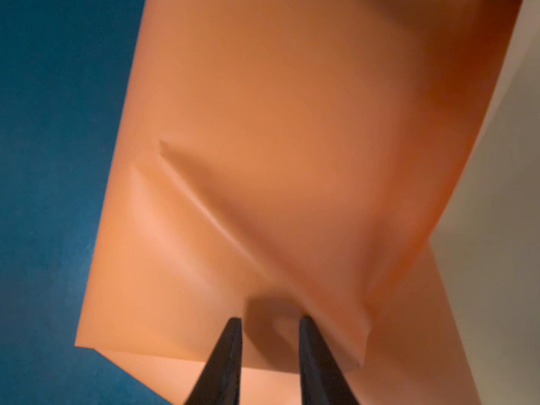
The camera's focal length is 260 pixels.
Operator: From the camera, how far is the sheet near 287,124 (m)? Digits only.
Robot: 0.10
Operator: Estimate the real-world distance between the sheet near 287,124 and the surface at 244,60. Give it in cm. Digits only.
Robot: 3
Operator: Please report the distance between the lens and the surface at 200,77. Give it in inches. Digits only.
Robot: 4
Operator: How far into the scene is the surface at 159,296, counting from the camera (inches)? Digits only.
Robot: 4
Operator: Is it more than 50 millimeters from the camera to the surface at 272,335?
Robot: Yes
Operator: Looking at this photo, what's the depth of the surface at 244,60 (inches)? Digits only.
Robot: 4
